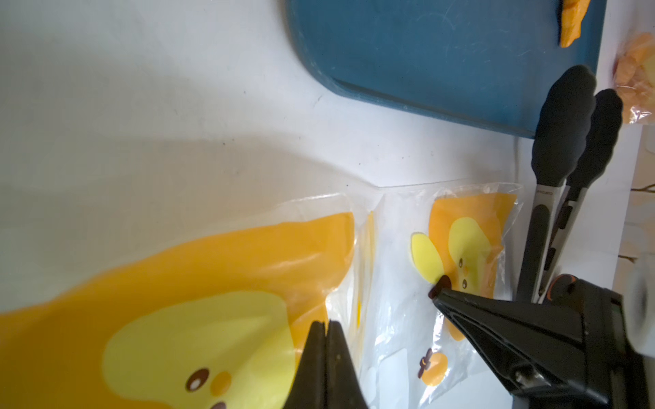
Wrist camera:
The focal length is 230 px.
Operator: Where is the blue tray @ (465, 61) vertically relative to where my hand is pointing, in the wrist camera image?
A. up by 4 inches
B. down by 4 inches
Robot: A. up by 4 inches
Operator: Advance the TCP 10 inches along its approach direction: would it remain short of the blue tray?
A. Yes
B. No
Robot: B. No
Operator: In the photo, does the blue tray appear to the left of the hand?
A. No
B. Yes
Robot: A. No
